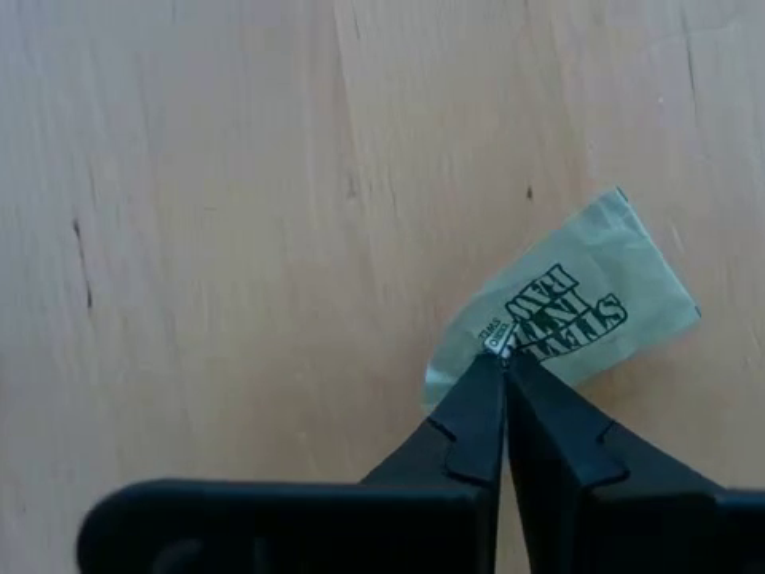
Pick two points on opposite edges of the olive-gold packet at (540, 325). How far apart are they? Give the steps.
Real size ≈ 2.6 cm
Edges: (503, 268), (579, 383)
Size in pixels = √((579 − 503)² + (383 − 268)²) = 138 px
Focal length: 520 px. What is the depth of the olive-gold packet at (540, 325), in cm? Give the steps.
Distance = focal length × real size ÷ size in pixels = 520 × 2.6 ÷ 138 = 9.8 cm
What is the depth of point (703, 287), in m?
0.096
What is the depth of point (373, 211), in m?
0.099
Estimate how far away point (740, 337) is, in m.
0.096
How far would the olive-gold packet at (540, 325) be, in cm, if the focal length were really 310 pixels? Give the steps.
Distance = focal length × real size ÷ size in pixels = 310 × 2.6 ÷ 138 = 5.8 cm
